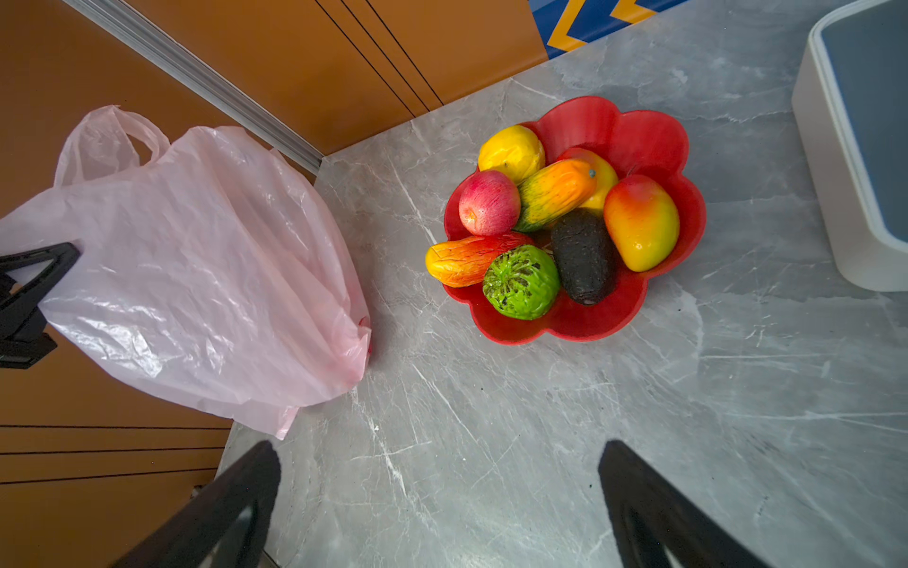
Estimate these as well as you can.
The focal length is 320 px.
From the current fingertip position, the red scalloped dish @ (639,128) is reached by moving 18.8 cm right, 6.8 cm up and 26.2 cm forward.
